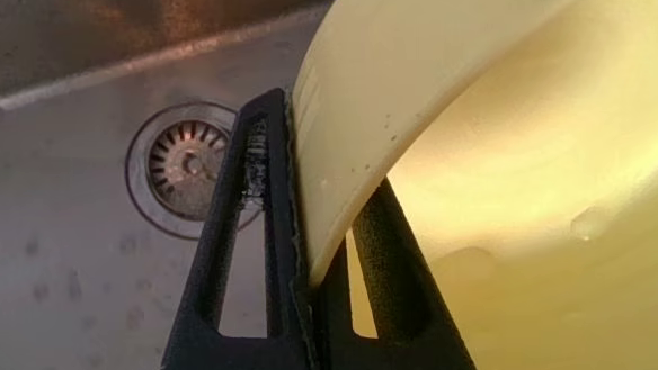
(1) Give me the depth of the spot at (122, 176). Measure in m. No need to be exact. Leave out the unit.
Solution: 0.57
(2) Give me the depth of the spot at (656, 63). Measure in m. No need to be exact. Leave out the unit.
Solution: 0.17
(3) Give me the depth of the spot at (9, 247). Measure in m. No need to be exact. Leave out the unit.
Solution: 0.53
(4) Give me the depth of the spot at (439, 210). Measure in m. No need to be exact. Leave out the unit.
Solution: 0.18
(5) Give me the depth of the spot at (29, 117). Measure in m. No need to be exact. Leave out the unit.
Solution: 0.54
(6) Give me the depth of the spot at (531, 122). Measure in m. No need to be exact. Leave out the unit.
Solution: 0.17
